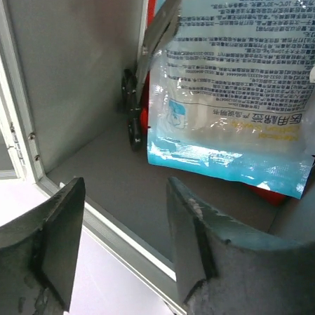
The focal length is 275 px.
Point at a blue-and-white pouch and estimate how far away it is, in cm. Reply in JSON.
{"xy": [236, 84], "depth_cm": 12.6}
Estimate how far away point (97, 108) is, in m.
0.218
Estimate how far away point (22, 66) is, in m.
0.143
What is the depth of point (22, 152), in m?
0.179
